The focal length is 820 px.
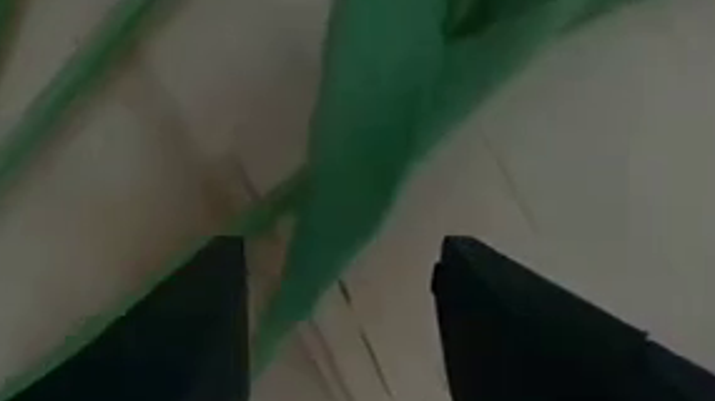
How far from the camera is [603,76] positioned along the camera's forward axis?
136 mm

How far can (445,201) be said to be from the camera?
13.6 centimetres

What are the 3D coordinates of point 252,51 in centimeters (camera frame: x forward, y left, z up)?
(13.0, 1.7, 2.4)

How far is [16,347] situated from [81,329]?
0.011 m

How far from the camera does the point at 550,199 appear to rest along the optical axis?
13.8 centimetres

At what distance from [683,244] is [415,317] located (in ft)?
0.150

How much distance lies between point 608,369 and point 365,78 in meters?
0.065

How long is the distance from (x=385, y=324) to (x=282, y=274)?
1.9 cm

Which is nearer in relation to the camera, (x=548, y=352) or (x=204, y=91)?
(x=548, y=352)

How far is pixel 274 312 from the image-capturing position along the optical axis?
13.5 cm

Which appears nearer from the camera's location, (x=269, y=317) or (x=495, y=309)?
(x=495, y=309)

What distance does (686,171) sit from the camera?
139mm

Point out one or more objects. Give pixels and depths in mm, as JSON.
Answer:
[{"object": "stems", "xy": [392, 104], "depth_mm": 124}]

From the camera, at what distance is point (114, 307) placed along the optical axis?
0.438 feet

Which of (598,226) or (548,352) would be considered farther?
(598,226)

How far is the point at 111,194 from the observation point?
131 mm

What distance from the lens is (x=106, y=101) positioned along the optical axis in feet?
0.423

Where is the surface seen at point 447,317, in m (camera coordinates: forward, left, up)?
(0.103, -0.011, -0.014)
